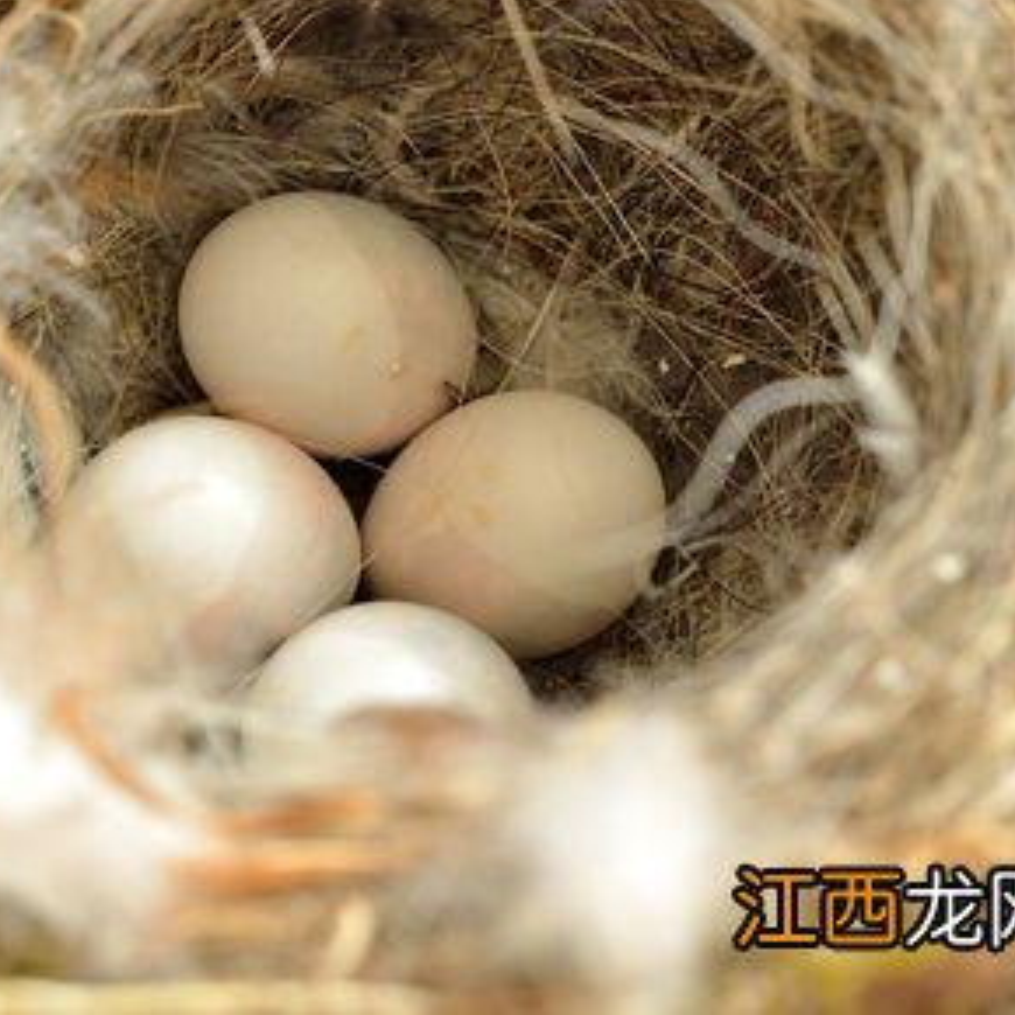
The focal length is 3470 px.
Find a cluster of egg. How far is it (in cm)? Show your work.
Pixel: (439, 509)
Edges: (180, 327), (579, 642)
Span in pixels = sqrt((579 - 180)^2 + (642 - 327)^2) = 508 px
Physical span ≈ 2.9 cm
Distance from the camera = focal length * physical span / span in pixels = 3470 * 2.9 / 508 = 19.8 cm
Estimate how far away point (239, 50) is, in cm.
20.6
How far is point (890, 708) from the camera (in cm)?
16.2
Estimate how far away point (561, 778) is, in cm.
15.4
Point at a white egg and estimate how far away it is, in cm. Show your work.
Pixel: (211, 537)
Edges: (68, 495), (355, 579)
Span in pixels = sqrt((355 - 68)^2 + (579 - 495)^2) = 299 px
Physical span ≈ 1.7 cm
Distance from the camera = focal length * physical span / span in pixels = 3470 * 1.7 / 299 = 19.7 cm
